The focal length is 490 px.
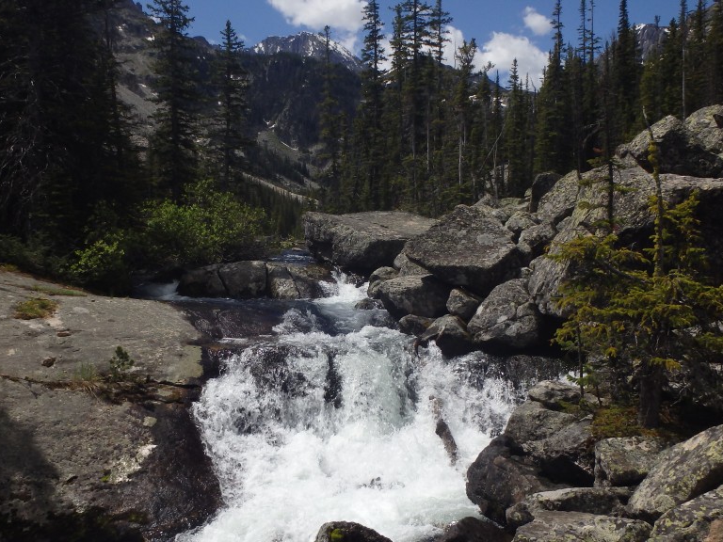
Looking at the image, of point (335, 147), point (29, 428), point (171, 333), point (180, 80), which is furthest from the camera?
point (335, 147)

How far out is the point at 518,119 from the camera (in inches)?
1952

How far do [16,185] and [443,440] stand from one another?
17676mm

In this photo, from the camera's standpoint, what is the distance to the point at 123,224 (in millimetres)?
21646

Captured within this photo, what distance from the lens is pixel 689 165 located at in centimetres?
1766

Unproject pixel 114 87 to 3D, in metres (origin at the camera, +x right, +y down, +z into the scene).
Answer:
(-14.16, -10.53, 26.75)

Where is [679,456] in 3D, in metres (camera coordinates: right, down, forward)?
(5.10, 3.00, 8.29)

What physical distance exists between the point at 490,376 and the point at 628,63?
2249 inches

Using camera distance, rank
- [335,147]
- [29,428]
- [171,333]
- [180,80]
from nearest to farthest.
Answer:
[29,428]
[171,333]
[180,80]
[335,147]

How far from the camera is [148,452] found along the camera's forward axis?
10.3 m

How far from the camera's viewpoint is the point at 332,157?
52351 millimetres

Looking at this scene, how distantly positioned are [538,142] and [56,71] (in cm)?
3807

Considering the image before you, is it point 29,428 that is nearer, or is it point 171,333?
point 29,428

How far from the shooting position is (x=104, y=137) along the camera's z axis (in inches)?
872

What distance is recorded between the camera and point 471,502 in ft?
36.1

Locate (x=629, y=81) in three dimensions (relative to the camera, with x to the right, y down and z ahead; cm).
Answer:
(3042, -2170, 5826)

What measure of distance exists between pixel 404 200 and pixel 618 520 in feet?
127

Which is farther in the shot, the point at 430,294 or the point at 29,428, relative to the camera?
the point at 430,294

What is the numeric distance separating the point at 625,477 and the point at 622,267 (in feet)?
18.8

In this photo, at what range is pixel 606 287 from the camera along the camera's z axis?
33.2 ft

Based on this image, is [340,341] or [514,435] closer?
[514,435]

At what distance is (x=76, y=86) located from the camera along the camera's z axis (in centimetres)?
2021

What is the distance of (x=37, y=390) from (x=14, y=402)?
0.52 meters
